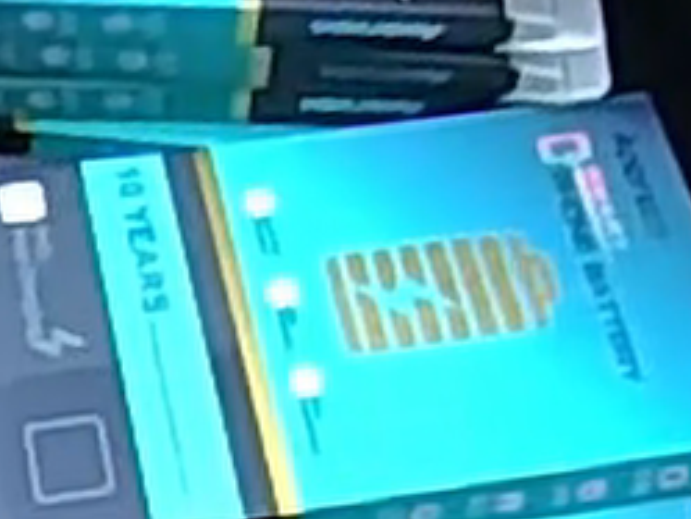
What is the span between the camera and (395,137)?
40.5 centimetres

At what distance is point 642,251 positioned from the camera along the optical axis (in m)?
0.40

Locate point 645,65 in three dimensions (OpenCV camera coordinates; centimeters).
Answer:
(6.3, -4.1, 47.1)

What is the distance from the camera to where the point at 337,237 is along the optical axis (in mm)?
390

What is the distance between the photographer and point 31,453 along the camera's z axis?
361 mm

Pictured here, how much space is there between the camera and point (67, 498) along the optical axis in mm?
357

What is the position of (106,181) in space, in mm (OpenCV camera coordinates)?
(-43, -14, 392)

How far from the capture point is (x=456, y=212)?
397mm

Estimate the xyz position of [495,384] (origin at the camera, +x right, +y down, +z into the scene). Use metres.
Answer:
(0.025, 0.021, 0.377)

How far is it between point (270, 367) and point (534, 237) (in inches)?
2.18

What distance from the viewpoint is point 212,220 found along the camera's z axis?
1.278 ft

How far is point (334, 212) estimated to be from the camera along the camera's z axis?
1.289 feet

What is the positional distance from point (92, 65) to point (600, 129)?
0.311ft

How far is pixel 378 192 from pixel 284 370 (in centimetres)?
4.2

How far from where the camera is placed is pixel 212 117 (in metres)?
0.41

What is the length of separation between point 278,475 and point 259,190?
0.06 m
